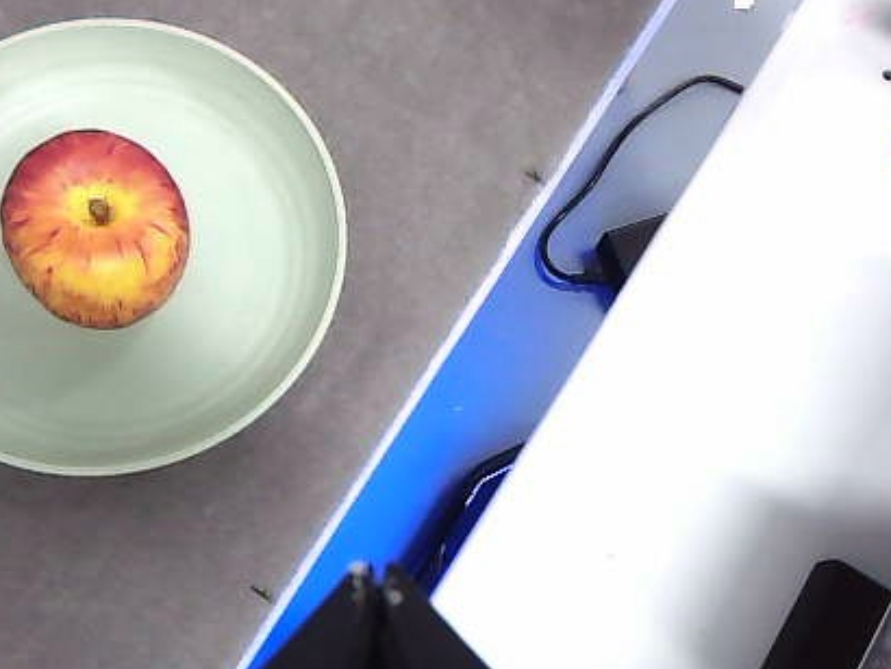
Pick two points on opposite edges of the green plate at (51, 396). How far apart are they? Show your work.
Physical size ≈ 19.8 cm
Opposite edges: (96, 20), (96, 474)
Size in pixels = 474 - 20 = 454 px
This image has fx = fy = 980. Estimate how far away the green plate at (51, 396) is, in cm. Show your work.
Distance from the camera = focal length * physical size / size in pixels = 980 * 19.8 / 454 = 42.7 cm
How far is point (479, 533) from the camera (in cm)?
40.6
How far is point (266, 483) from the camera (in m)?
0.408
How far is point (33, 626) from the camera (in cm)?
38.9
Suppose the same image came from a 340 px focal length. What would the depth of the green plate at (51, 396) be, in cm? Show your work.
Distance from the camera = focal length * physical size / size in pixels = 340 * 19.8 / 454 = 14.8 cm
